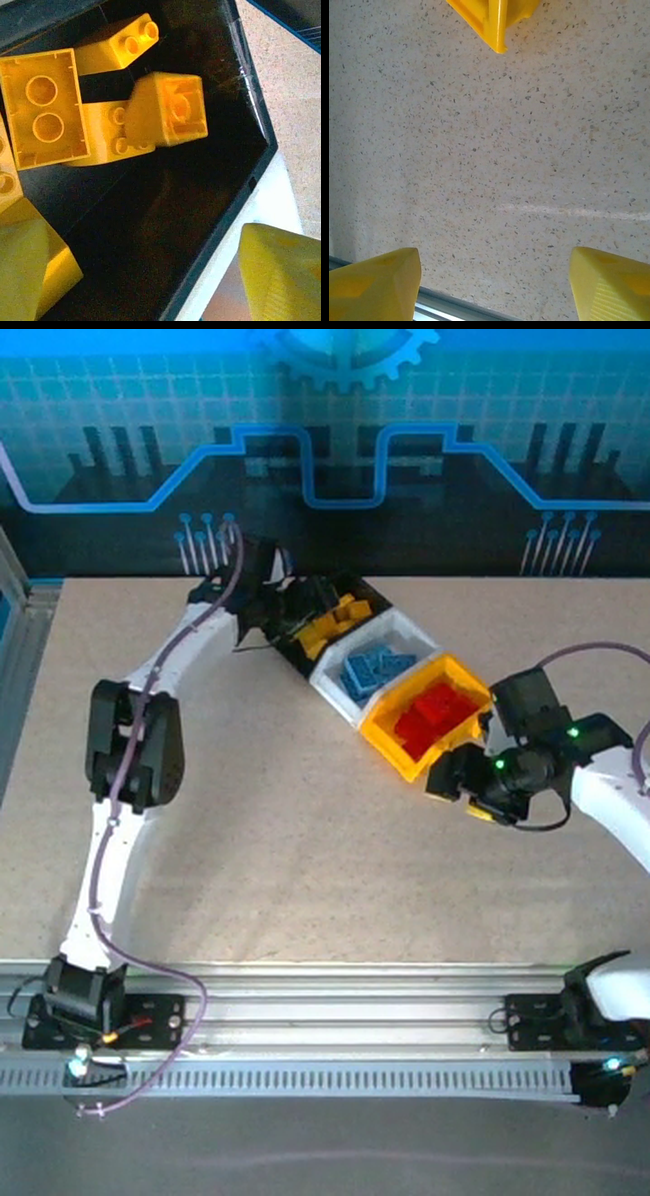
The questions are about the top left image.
Input: fingers -> the black bin seen at <62, 0>: lateral, vertical, depth?
Output: left 0.022 m, up 0.061 m, forward 0.026 m
